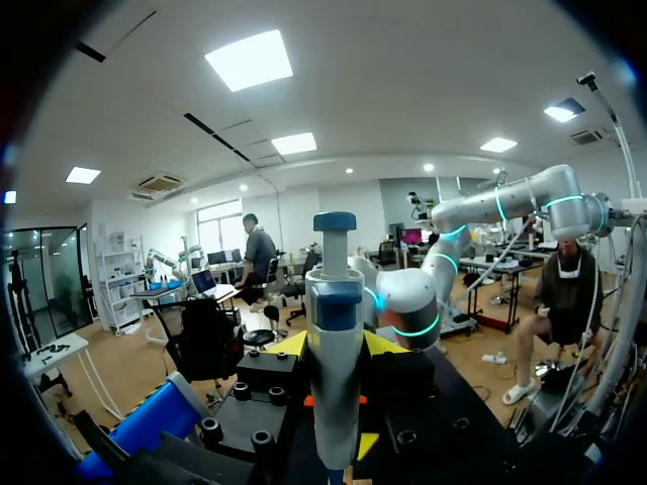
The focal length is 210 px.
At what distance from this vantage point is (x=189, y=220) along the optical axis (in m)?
5.272

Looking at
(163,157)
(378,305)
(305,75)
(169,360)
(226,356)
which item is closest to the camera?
(378,305)

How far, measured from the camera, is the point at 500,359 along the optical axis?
49.19 inches

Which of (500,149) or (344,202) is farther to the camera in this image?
(344,202)

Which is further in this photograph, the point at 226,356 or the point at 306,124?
the point at 306,124

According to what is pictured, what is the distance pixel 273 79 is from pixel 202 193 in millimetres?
3563

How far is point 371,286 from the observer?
0.396 meters

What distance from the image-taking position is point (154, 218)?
3.867 metres

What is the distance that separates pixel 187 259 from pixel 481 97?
435.7 centimetres

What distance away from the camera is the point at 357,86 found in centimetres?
167.2

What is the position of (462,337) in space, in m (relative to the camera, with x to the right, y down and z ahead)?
(1.362, 0.902, 1.843)

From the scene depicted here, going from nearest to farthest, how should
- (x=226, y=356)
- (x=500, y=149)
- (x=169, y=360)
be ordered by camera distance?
(x=226, y=356) → (x=169, y=360) → (x=500, y=149)

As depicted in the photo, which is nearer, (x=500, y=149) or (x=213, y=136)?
(x=213, y=136)

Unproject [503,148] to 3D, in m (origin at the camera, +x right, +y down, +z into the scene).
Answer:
(3.386, -2.082, 2.866)

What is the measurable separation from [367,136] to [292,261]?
8.925 ft

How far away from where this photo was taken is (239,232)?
5375mm

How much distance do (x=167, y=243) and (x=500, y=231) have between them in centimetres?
809.6

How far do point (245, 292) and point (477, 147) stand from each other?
466.1 cm

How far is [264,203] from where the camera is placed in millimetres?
5224

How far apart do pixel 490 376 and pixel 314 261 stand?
2.612m

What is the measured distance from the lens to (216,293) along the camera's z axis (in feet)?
6.221

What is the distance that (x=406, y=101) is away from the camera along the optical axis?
1.939m

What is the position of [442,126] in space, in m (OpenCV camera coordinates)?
(1.626, -1.884, 2.505)
